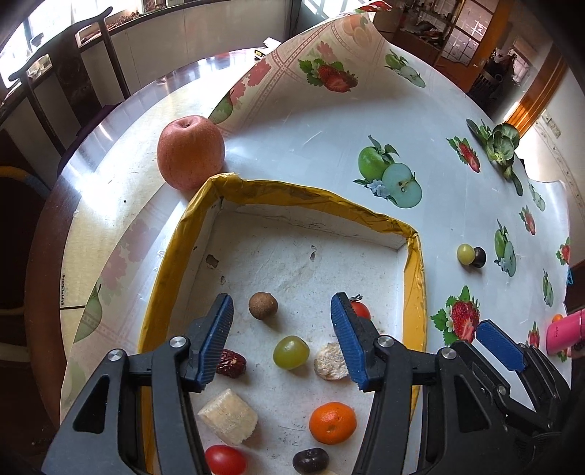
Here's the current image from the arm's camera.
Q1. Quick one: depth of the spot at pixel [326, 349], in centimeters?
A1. Roughly 15.1 centimeters

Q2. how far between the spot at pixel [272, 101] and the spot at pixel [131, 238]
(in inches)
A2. Roughly 9.1 inches

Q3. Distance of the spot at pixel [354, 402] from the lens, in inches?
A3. Roughly 5.7 inches

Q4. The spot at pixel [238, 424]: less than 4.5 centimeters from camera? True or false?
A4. False

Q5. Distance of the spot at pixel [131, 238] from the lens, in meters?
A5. Roughly 0.177 meters

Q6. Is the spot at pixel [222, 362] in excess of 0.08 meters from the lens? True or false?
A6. True

